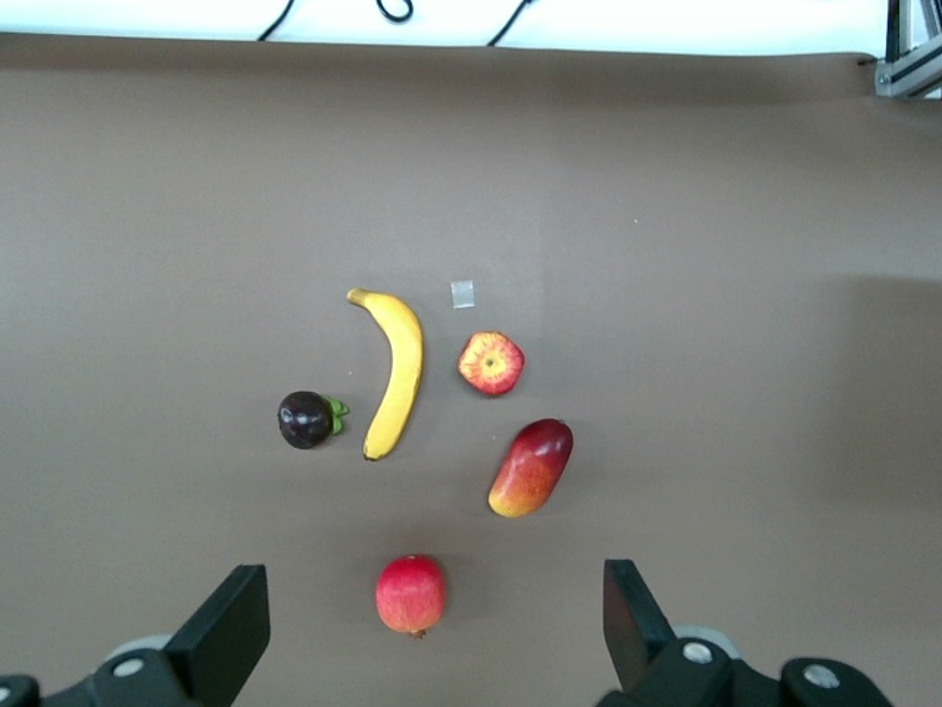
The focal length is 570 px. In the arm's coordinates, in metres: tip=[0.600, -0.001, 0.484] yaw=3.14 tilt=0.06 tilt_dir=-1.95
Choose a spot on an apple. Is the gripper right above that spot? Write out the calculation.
Apple: at (492, 361)
Going straight down, the gripper lands at: (458, 399)
Error right in the image ≈ 0.037 m
Error up in the image ≈ 0.045 m
Image right, in the arm's axes = (cos(yaw), sin(yaw)) = (cos(3.14), sin(3.14)) = (-1.000, 0.002)
Image up, in the arm's axes = (-sin(yaw), cos(yaw)) = (-0.002, -1.000)
Move = error right × image right + error up × image up = 0.037 × (-1.000, 0.002) + 0.045 × (-0.002, -1.000) = (-0.037, -0.045) m
New position = tip + move = (0.600, -0.001) + (-0.037, -0.045) = (0.563, -0.046) m
Length of the move = √((-0.037)² + (-0.045)²) = 0.058 m
Lined up (within 0.02 m)? 0.058 ≥ 0.02, so no
